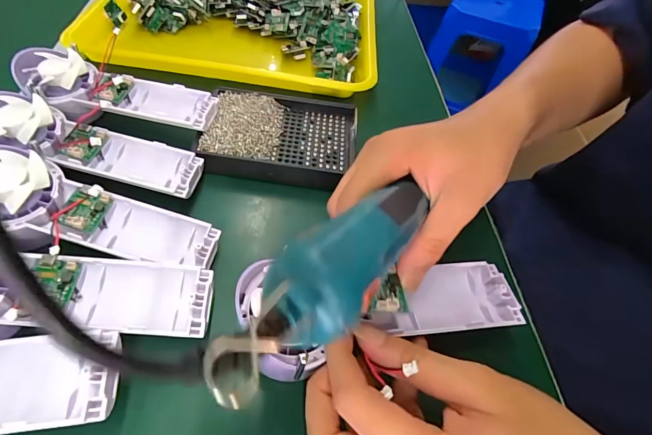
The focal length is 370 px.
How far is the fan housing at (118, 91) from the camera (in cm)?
32.0
